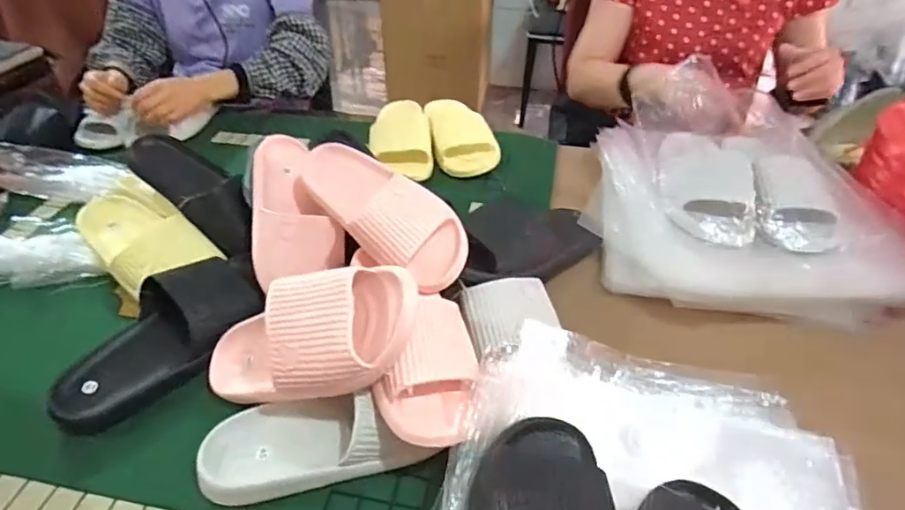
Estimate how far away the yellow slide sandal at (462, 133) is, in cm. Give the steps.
Endpoints: (451, 99), (469, 177)
Physical span ≈ 13.9 cm
Apparent span = √((469 − 451)² + (177 − 99)²) = 80 px
Focal length ≈ 550 px
Distance = focal length × physical span / apparent span = 550 × 13.9 / 80 = 95.6 cm
